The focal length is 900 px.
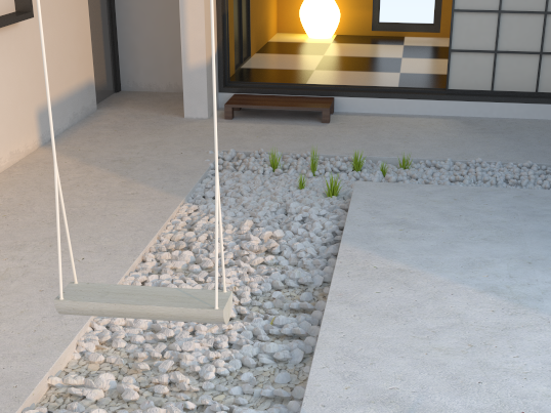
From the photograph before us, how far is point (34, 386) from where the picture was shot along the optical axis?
9.03 ft

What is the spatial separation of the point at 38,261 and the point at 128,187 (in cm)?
106

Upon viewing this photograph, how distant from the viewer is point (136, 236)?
402 centimetres

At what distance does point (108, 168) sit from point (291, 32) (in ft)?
14.6

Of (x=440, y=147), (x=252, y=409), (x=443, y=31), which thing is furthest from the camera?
(x=443, y=31)

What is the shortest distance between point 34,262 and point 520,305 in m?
1.94

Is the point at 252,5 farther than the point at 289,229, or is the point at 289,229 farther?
the point at 252,5

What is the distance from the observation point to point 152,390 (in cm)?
283

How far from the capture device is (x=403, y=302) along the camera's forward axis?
319 cm

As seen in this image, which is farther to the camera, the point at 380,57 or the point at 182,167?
the point at 380,57

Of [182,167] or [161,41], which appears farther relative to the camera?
[161,41]

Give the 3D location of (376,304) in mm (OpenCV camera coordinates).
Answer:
(358, 348, 3178)

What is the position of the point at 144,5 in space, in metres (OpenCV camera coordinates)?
(-0.95, -1.45, 6.84)

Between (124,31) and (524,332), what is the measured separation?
186 inches

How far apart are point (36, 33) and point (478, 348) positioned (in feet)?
11.7

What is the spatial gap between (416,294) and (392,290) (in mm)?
90

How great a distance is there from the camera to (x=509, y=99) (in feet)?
20.3

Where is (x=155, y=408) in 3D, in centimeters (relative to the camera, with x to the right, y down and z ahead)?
(-35, 59, 262)

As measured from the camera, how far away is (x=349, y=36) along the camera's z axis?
8.93 metres

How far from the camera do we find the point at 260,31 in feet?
26.7

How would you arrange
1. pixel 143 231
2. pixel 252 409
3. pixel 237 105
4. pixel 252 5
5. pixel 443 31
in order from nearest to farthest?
pixel 252 409
pixel 143 231
pixel 237 105
pixel 252 5
pixel 443 31

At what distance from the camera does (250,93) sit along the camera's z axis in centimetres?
646

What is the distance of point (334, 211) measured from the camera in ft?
14.5
